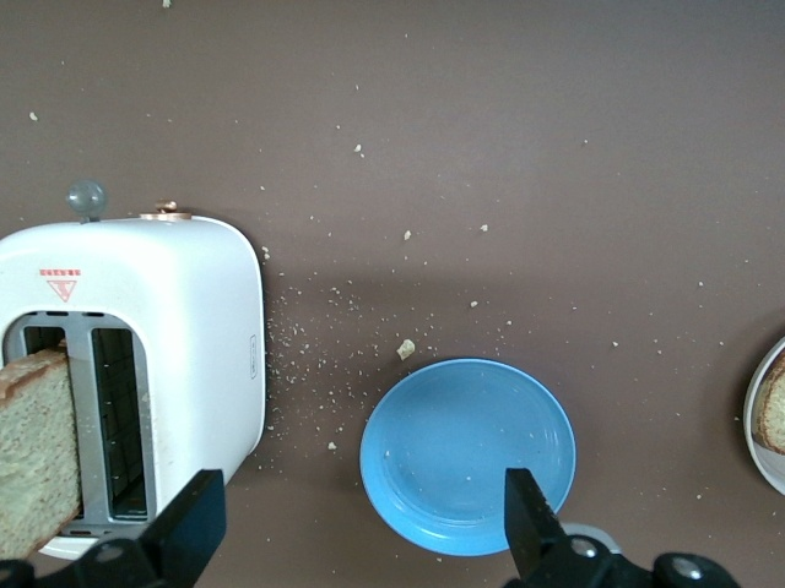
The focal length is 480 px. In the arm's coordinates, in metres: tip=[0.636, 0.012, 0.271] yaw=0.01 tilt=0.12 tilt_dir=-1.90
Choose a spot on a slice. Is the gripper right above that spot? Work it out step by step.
Slice: at (39, 462)
Where the gripper would land: (397, 306)
Gap right in the image ≈ -0.200 m
Gap up in the image ≈ -0.049 m
Image right, in the arm's axes = (cos(yaw), sin(yaw)) = (cos(0.01), sin(0.01)) = (1.000, 0.010)
Image up, in the arm's axes = (-sin(yaw), cos(yaw)) = (-0.010, 1.000)
Move = gap right × image right + gap up × image up = -0.200 × (1.000, 0.010) + (-0.049) × (-0.010, 1.000) = (-0.200, -0.051) m
Goal = tip + move = (0.636, 0.012) + (-0.200, -0.051) = (0.436, -0.039) m
Length of the move = √((-0.200)² + (-0.051)²) = 0.206 m
Lined up (within 0.02 m)? 0.206 ≥ 0.02, so no
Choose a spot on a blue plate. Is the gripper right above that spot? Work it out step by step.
Blue plate: at (461, 422)
Where the gripper would land: (397, 306)
Gap right in the image ≈ 0.059 m
Gap up in the image ≈ -0.110 m
Image right, in the arm's axes = (cos(yaw), sin(yaw)) = (cos(0.01), sin(0.01)) = (1.000, 0.010)
Image up, in the arm's axes = (-sin(yaw), cos(yaw)) = (-0.010, 1.000)
Move = gap right × image right + gap up × image up = 0.059 × (1.000, 0.010) + (-0.110) × (-0.010, 1.000) = (0.060, -0.109) m
Goal = tip + move = (0.636, 0.012) + (0.060, -0.109) = (0.696, -0.097) m
Length of the move = √(0.060² + (-0.109)²) = 0.124 m
Lined up (within 0.02 m)? 0.124 ≥ 0.02, so no
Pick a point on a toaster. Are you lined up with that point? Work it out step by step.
Toaster: at (151, 297)
Where the gripper would land: (397, 306)
Gap right in the image ≈ -0.138 m
Gap up in the image ≈ 0.042 m
Image right, in the arm's axes = (cos(yaw), sin(yaw)) = (cos(0.01), sin(0.01)) = (1.000, 0.010)
Image up, in the arm's axes = (-sin(yaw), cos(yaw)) = (-0.010, 1.000)
Move = gap right × image right + gap up × image up = -0.138 × (1.000, 0.010) + 0.042 × (-0.010, 1.000) = (-0.138, 0.041) m
Goal = tip + move = (0.636, 0.012) + (-0.138, 0.041) = (0.498, 0.053) m
Length of the move = √((-0.138)² + 0.041²) = 0.144 m
Lined up (within 0.02 m)? 0.144 ≥ 0.02, so no
